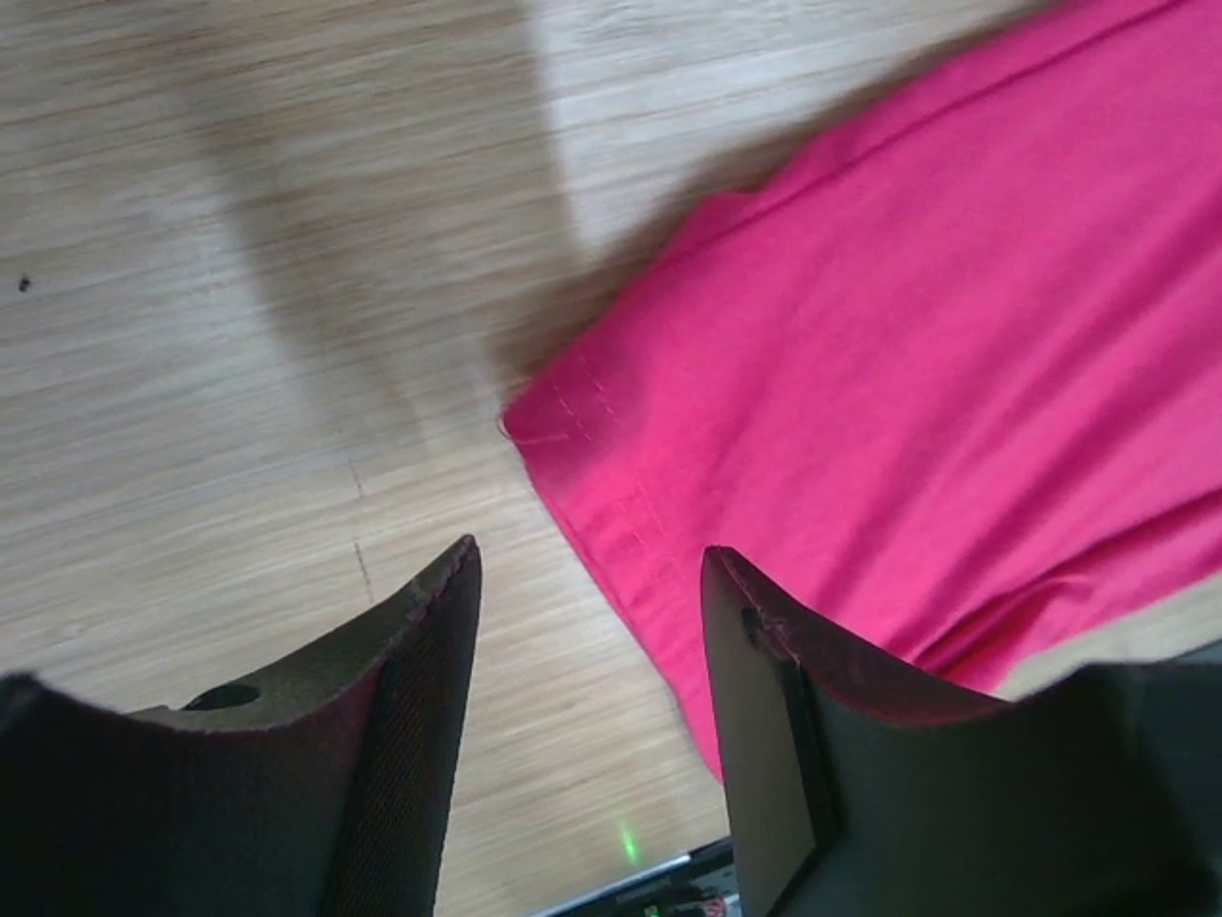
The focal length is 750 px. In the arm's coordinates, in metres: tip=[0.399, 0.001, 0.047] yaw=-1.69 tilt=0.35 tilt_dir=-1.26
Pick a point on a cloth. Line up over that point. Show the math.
Cloth: at (913, 373)
Where the gripper would land: (563, 478)
Offset right in the picture ≈ 0.098 m
Offset up in the picture ≈ 0.002 m
Picture right, in the arm's axes = (cos(yaw), sin(yaw)) = (cos(-1.69), sin(-1.69)) = (-0.119, -0.993)
Picture up, in the arm's axes = (-sin(yaw), cos(yaw)) = (0.993, -0.119)
Move = offset right × picture right + offset up × picture up = 0.098 × (-0.119, -0.993) + 0.002 × (0.993, -0.119) = (-0.010, -0.098) m
Target = tip + move = (0.399, 0.001) + (-0.010, -0.098) = (0.389, -0.097) m
Length of the move = √((-0.010)² + (-0.098)²) = 0.099 m
Lined up before the move (within 0.02 m)? 0.099 ≥ 0.02, so no
